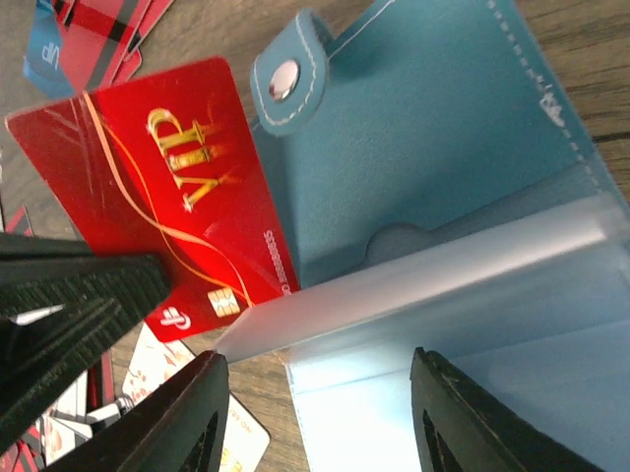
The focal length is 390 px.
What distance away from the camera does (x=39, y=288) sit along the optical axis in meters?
0.098

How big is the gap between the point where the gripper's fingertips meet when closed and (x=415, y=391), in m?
0.025

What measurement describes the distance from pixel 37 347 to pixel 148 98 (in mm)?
88

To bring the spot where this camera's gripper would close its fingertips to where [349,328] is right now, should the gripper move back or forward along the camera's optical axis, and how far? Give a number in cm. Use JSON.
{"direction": "forward", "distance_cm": 2.7}

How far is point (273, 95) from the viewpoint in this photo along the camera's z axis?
0.089 meters

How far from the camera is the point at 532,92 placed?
9.4 centimetres

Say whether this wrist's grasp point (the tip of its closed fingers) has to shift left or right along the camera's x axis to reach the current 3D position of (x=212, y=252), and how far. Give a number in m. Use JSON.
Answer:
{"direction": "left", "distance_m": 0.033}

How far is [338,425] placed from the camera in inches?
5.12

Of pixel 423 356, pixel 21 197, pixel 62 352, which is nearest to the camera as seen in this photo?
pixel 423 356

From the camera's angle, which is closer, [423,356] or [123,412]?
[423,356]

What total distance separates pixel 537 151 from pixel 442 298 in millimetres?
44

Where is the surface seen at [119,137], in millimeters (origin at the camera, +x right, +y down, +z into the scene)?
(-48, -24, 94)

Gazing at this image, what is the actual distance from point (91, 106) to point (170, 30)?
0.334ft

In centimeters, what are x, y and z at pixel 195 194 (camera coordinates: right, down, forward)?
(-3.3, -1.2, 10.8)

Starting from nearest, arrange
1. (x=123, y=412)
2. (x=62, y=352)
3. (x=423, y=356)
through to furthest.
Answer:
(x=423, y=356) → (x=62, y=352) → (x=123, y=412)

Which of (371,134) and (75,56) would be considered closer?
(371,134)

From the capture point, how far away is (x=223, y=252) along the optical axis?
0.395 feet

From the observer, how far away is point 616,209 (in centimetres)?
8.7

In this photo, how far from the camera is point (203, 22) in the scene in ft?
0.521

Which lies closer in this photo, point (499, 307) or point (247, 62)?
point (499, 307)

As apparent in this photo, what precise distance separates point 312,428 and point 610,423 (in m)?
0.088

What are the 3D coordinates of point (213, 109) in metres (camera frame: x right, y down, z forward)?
(-0.025, -0.032, 0.098)

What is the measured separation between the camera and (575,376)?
91 mm

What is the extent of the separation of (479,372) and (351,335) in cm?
3.8

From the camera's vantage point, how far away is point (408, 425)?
11.6cm

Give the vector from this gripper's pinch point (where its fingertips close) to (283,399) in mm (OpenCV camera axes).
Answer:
(-13, 28, 49)
